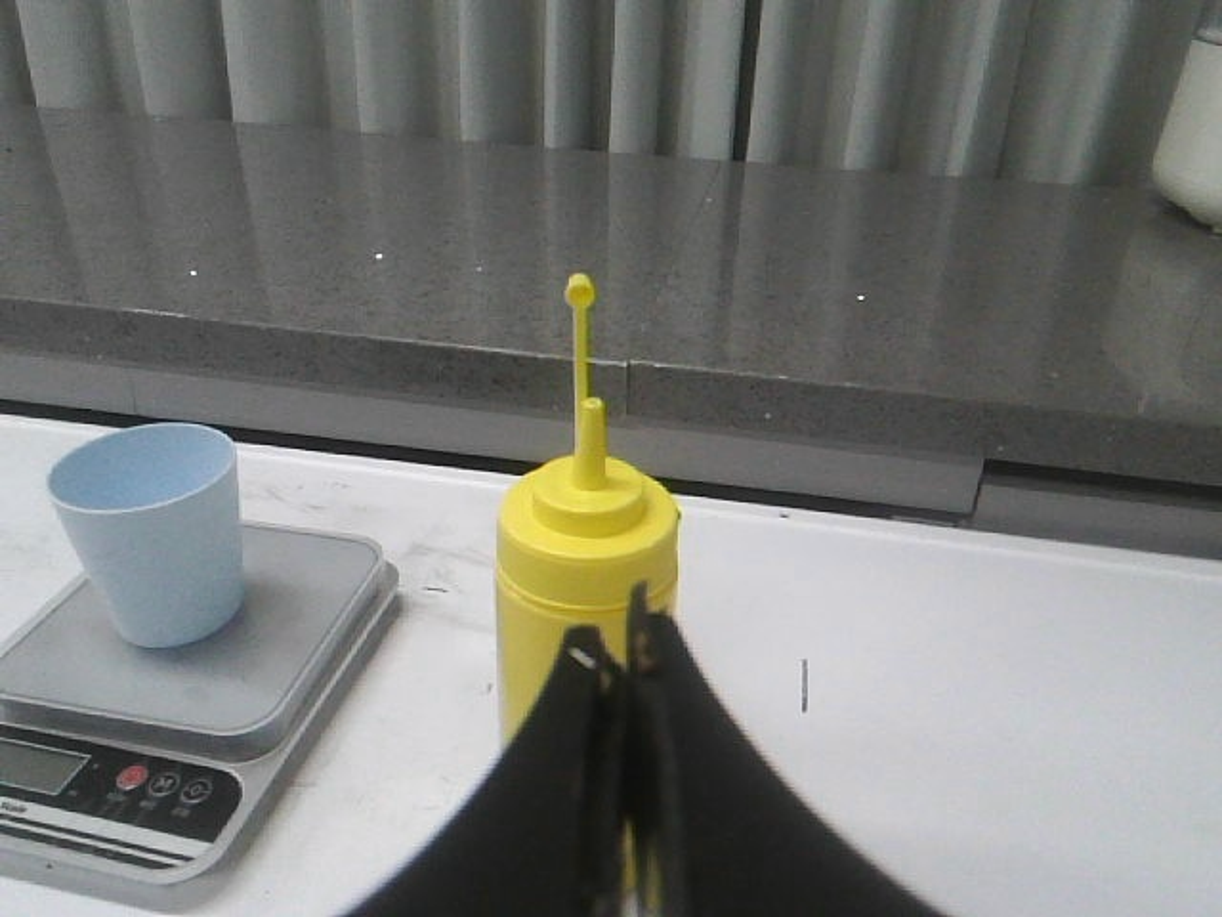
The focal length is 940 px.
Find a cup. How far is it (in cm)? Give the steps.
Location: (138, 472)
Opposite edges: (139, 426), (153, 645)
Size in the image = √((153 − 139)² + (645 − 426)²) = 219 px
Actual size ≈ 9.9 cm
Distance = focal length × actual size ÷ size in the image = 940 × 9.9 ÷ 219 = 42.5 cm
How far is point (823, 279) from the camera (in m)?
0.74
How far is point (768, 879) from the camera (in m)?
0.06
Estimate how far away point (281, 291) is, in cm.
68.1
